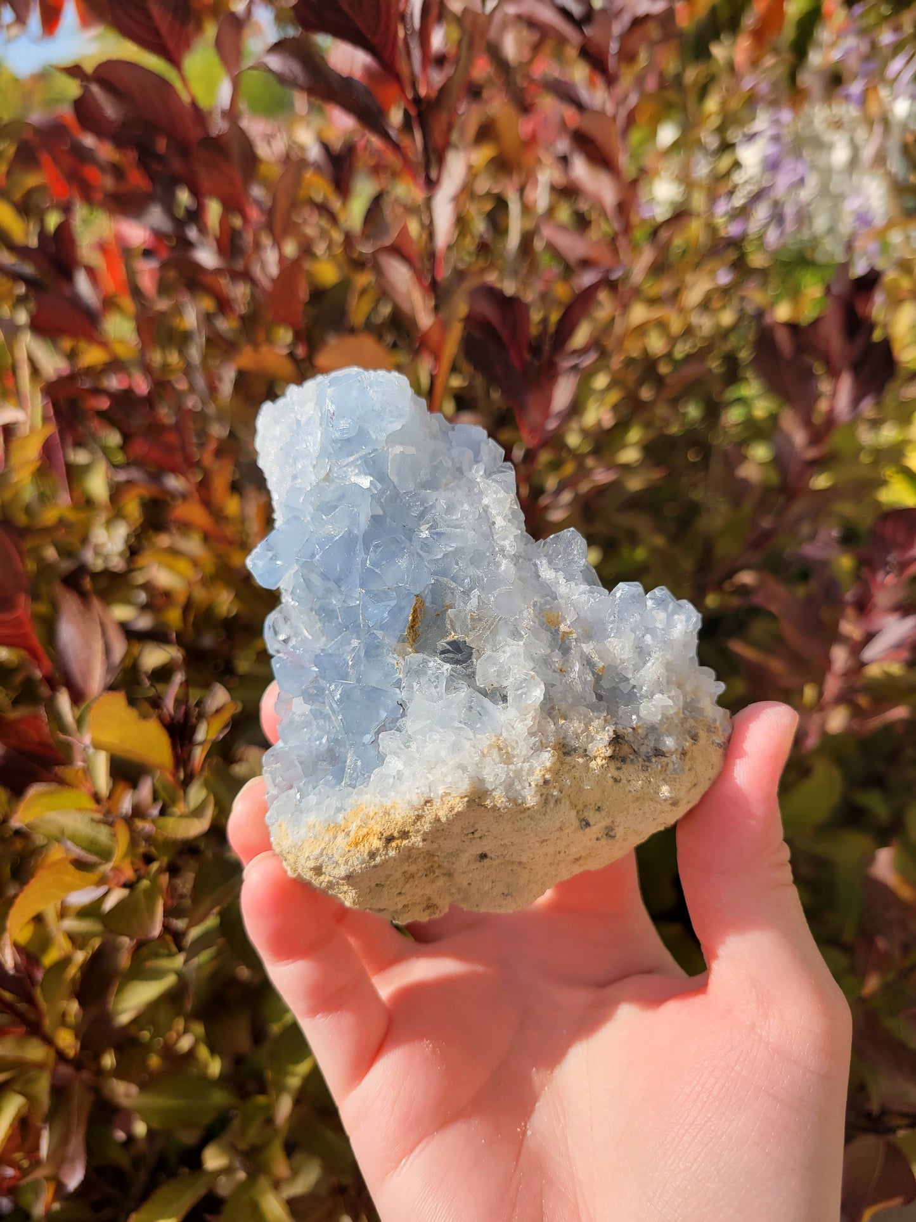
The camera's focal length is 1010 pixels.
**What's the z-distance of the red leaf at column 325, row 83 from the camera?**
27.9 cm

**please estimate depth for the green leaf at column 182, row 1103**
30.9 cm

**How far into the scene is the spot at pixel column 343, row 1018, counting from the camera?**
28.9 cm

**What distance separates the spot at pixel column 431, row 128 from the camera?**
29.7 cm

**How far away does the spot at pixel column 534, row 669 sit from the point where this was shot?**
23.8 cm

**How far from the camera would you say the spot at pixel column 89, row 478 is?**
39.2 cm

